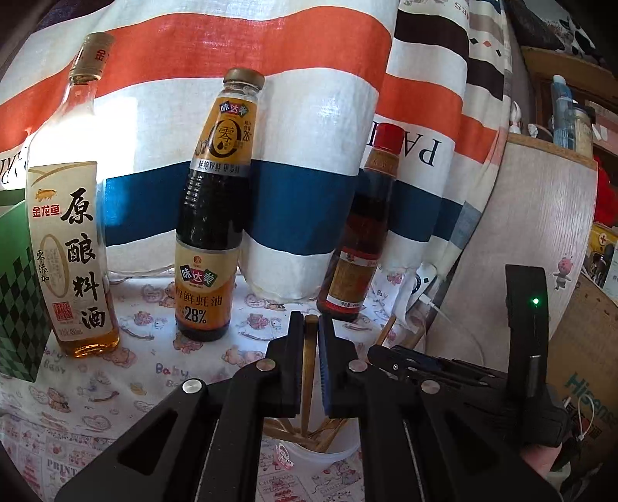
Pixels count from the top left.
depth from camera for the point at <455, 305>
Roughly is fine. Approximately 33cm
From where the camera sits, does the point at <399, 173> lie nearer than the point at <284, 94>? No
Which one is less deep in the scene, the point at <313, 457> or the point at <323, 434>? The point at <313, 457>
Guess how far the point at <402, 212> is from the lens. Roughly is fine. Approximately 28cm
